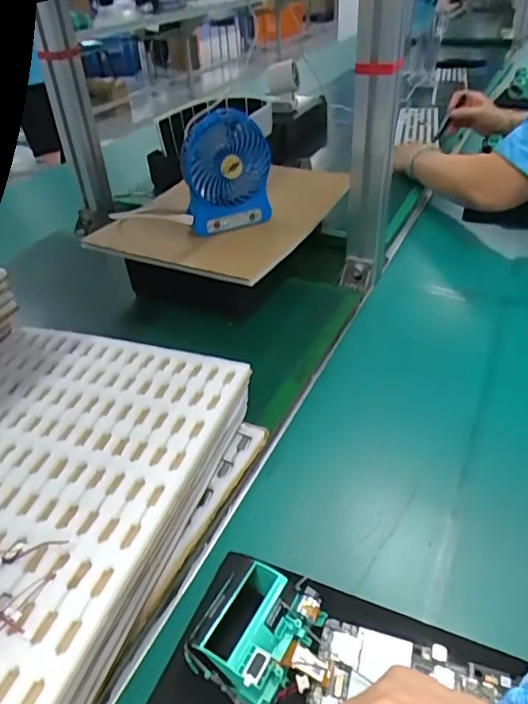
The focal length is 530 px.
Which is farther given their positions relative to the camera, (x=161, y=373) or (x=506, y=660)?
(x=161, y=373)

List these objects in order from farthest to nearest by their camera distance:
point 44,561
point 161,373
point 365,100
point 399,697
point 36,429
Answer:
point 365,100 > point 161,373 > point 36,429 > point 44,561 > point 399,697

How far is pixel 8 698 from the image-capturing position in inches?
10.11

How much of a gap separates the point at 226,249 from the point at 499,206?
417mm

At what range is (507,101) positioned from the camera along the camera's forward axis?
1389 mm

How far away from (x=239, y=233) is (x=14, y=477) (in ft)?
1.32

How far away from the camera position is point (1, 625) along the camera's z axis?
28.4 cm

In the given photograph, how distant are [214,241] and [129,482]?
0.36m

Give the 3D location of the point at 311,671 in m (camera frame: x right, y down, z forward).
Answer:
(0.028, 0.187, 0.313)

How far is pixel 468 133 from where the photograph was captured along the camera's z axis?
1.04m

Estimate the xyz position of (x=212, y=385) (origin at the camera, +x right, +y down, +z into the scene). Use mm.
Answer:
(-42, 27, 432)

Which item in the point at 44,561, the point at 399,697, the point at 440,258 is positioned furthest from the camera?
the point at 440,258

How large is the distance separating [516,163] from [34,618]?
0.72m

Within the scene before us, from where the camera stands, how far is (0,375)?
1.472ft

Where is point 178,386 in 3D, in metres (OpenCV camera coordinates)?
(-0.069, 0.028, 0.431)

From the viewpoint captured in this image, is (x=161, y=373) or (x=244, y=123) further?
(x=244, y=123)

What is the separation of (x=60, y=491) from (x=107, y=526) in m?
0.05

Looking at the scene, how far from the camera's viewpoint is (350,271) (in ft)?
2.20

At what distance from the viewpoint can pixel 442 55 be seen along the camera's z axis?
1.82m

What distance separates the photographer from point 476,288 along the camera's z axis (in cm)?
71.3

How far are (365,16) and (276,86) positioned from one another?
0.60 m

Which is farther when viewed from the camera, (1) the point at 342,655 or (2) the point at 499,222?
(2) the point at 499,222

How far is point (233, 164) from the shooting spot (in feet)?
2.02
